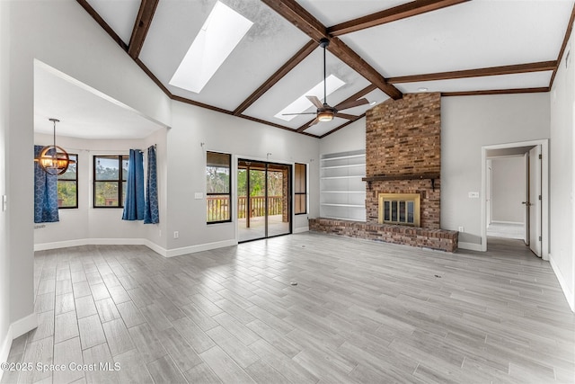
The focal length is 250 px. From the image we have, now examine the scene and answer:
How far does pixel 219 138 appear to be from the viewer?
5762 millimetres

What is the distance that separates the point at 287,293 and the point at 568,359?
2.50 metres

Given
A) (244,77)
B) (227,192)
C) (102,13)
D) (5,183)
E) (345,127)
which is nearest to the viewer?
(5,183)

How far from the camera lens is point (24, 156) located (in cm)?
233

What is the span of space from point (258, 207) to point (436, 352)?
20.6 feet

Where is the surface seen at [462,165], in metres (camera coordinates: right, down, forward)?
(3.92, -0.61, 5.64)

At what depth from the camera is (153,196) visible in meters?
5.34

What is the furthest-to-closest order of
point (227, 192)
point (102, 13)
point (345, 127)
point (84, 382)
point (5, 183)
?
1. point (345, 127)
2. point (227, 192)
3. point (102, 13)
4. point (5, 183)
5. point (84, 382)

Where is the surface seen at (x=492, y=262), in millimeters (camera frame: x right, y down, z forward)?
(3719, 1270, 4551)

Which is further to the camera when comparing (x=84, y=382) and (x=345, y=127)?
(x=345, y=127)

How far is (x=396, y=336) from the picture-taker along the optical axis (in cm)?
225

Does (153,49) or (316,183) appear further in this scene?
(316,183)

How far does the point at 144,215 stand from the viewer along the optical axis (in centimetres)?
557

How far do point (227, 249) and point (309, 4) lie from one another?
15.3ft

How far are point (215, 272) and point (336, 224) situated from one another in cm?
419

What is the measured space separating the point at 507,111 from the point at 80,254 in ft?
30.1

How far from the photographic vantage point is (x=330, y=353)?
2020 millimetres

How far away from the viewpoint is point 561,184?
11.7ft

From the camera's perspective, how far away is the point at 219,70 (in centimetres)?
431

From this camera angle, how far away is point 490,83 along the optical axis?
4.84 metres

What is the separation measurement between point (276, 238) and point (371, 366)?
199 inches

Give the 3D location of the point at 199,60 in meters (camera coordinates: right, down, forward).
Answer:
(-1.46, -2.17, 4.16)
